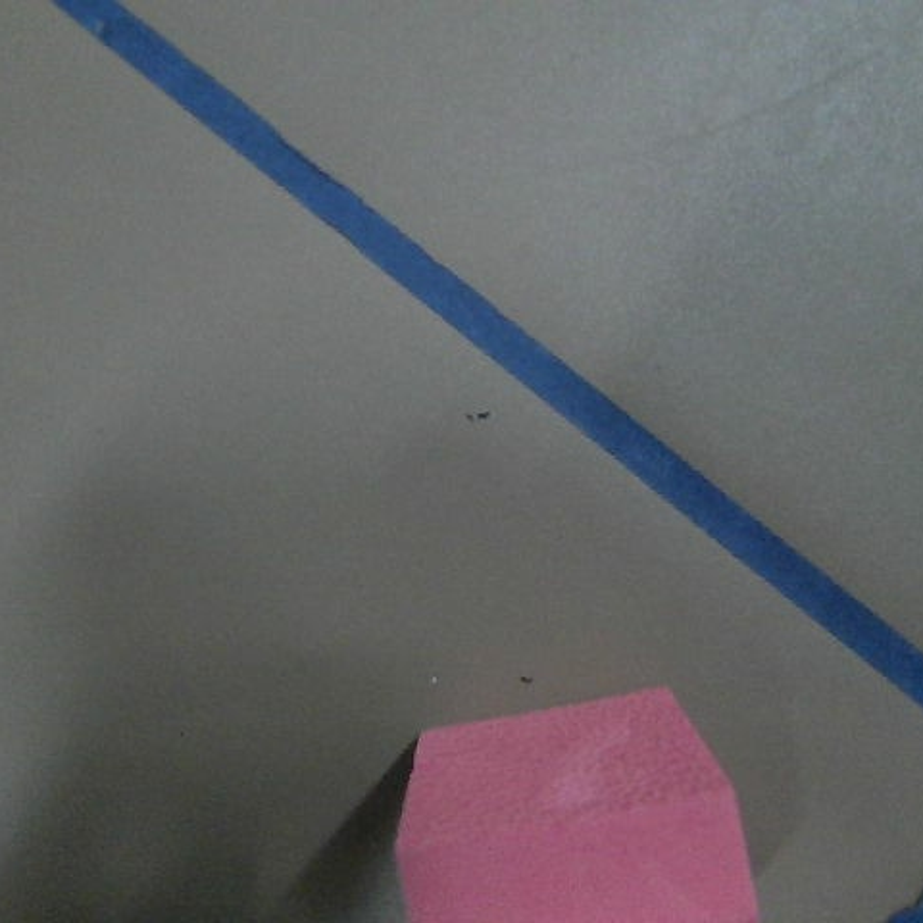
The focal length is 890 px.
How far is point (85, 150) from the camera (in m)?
0.211
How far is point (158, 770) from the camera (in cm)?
21.7
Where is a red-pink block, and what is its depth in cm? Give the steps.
Pixel: (591, 812)
Edge pixels: (406, 805), (735, 805)
Apparent span = 735 - 406 = 329 px
Real span: about 6.2 cm
Depth = focal length * real span / apparent span = 890 * 6.2 / 329 = 16.8 cm
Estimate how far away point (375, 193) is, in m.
0.208
